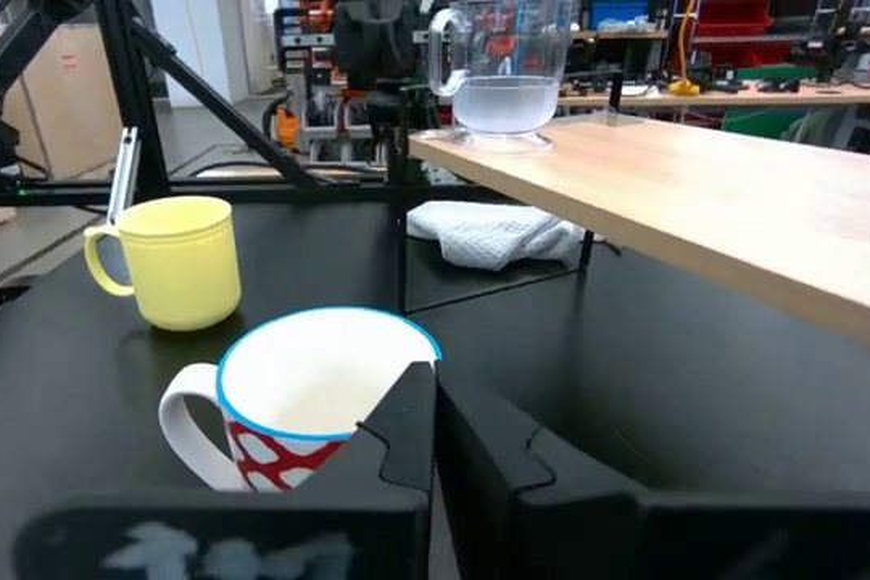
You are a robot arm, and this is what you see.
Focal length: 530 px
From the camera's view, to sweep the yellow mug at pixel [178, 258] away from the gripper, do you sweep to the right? no
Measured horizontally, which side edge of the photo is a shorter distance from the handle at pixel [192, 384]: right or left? left
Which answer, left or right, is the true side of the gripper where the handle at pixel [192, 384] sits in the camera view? left
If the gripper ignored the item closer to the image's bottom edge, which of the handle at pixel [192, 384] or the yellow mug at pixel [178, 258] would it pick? the yellow mug
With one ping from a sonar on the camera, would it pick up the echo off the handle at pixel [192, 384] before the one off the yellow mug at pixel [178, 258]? yes
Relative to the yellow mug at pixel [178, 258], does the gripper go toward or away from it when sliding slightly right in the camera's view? away from
